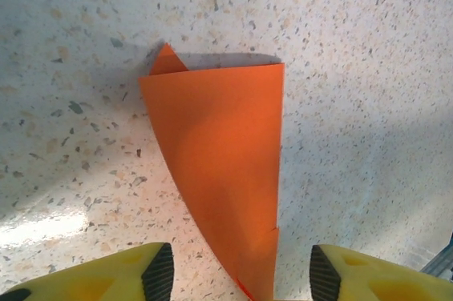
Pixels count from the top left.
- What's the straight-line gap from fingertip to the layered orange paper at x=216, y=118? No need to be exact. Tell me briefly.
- approx 0.07 meters
